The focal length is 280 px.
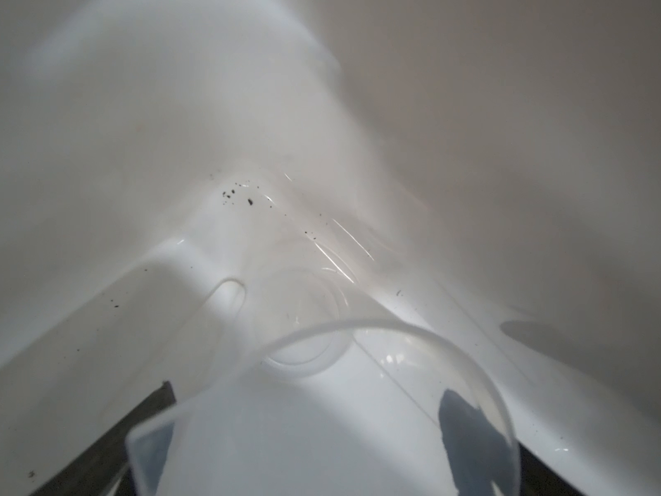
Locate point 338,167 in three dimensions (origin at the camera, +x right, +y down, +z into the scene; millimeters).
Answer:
(3, -39, 144)

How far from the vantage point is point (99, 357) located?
0.127 meters

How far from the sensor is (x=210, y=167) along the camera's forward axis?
12.9 cm

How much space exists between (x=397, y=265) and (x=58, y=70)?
0.181 meters

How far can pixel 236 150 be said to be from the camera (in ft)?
0.429

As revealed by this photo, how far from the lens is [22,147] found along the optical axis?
110mm

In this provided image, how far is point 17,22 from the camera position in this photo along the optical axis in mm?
105

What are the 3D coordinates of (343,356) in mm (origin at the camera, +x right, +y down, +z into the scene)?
(7, 56, 155)

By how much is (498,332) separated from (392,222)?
3.70 inches

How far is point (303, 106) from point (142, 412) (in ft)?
0.433

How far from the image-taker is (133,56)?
0.380ft

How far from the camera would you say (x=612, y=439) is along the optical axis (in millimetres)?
213

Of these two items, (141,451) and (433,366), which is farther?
(433,366)

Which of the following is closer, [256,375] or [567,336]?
[256,375]

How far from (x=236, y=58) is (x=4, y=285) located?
0.472ft

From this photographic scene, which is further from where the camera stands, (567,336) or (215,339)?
(567,336)

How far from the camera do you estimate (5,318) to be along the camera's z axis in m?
0.115

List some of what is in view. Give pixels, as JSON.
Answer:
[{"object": "beaker", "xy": [318, 408]}]
